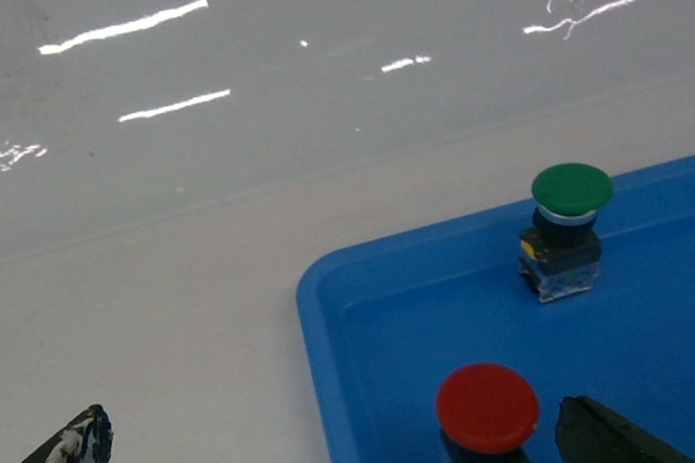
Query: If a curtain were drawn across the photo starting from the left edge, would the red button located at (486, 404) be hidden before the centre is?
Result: No.
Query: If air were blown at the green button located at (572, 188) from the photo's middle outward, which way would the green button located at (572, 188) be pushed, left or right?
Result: Right.
